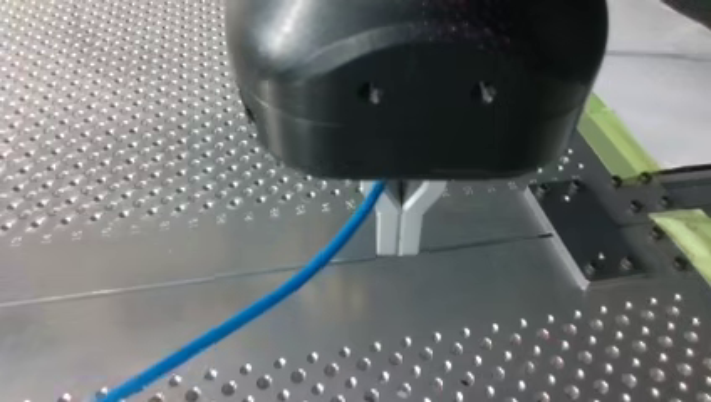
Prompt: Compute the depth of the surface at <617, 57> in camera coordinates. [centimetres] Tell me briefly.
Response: Around 59.8cm.

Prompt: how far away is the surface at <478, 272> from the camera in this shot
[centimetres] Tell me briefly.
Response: 36.6cm from the camera.

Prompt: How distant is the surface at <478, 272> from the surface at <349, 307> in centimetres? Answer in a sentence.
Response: My estimate is 9.8cm.

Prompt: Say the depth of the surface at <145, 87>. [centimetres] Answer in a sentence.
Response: It's about 48.9cm away.

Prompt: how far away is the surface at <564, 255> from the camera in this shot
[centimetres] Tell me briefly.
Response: Around 38.1cm.

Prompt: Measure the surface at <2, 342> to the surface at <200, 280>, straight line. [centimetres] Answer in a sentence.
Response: The distance is about 11.8cm.

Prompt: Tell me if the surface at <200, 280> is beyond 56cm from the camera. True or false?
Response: False

